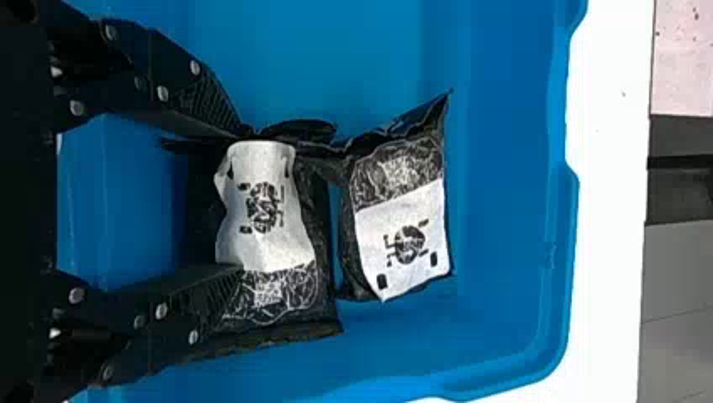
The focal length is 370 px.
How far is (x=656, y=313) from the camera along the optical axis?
1.550 metres

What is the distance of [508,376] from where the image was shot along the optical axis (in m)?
0.199

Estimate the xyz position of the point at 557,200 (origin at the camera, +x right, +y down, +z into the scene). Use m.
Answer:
(0.112, 0.000, 0.208)

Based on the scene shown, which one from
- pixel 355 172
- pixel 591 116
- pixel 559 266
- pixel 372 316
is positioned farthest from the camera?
pixel 591 116

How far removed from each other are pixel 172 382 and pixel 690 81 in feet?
6.840

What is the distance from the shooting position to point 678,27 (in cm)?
147.7

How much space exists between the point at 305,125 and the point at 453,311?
161 millimetres

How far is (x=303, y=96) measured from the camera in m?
0.221

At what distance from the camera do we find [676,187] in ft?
5.124

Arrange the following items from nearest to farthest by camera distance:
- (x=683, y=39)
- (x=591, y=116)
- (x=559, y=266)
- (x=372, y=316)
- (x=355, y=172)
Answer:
1. (x=355, y=172)
2. (x=559, y=266)
3. (x=372, y=316)
4. (x=591, y=116)
5. (x=683, y=39)

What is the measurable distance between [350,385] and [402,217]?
8.6 centimetres

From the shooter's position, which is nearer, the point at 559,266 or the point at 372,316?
the point at 559,266

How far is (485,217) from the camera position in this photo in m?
0.244

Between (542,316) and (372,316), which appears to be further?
(372,316)

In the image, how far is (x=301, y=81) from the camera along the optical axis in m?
0.220

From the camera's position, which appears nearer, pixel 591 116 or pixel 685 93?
pixel 591 116

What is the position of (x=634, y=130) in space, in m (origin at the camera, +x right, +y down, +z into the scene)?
(0.248, -0.064, 0.329)

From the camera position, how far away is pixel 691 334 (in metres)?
1.642

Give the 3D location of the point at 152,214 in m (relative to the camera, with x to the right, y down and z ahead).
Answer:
(-0.099, 0.007, 0.172)

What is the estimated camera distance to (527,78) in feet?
0.709

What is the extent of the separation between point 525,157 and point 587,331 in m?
0.210

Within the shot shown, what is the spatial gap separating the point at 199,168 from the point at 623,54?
35.7cm

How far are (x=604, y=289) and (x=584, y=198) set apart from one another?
0.294 feet
